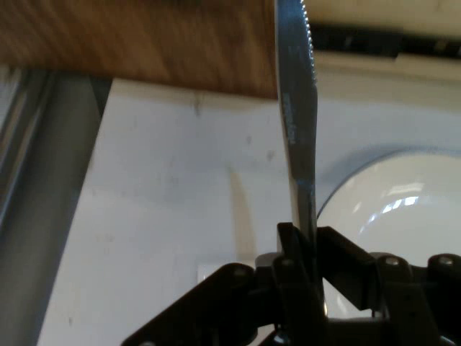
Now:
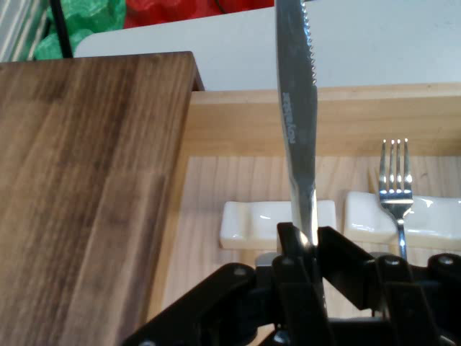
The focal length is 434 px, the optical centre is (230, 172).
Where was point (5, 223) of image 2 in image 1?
out of view
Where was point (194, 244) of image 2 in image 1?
out of view
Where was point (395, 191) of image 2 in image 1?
out of view
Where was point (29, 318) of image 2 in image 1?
out of view
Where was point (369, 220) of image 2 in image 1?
out of view
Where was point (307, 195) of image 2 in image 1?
moved
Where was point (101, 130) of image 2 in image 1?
out of view
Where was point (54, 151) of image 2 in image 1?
out of view
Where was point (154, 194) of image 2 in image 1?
out of view
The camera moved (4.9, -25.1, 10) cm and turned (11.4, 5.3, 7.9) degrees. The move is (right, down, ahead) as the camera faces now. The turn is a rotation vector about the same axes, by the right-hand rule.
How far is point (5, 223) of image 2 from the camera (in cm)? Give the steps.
In image 1: out of view, so can't triangulate
Estimated depth: about 34.0 cm
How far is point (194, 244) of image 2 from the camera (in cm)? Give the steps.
In image 1: out of view, so can't triangulate
Estimated depth: about 42.4 cm
